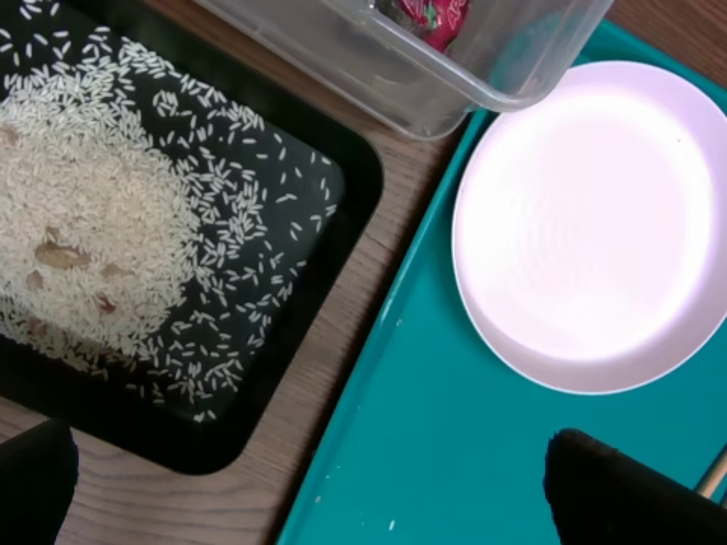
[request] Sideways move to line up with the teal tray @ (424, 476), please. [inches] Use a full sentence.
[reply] The TCP must translate sideways to align with the teal tray @ (424, 476), by 2.7 inches right.
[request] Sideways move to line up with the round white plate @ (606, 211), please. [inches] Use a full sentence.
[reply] The TCP must translate sideways to align with the round white plate @ (606, 211), by 6.9 inches right.
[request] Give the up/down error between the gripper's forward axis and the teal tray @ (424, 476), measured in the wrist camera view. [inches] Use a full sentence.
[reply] Relative to where the jaws point in the wrist view, the teal tray @ (424, 476) is 6.8 inches down.
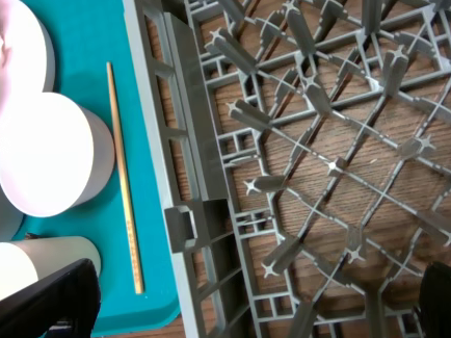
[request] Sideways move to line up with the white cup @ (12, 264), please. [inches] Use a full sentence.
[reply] The TCP must translate sideways to align with the white cup @ (12, 264), by 8.1 inches left.
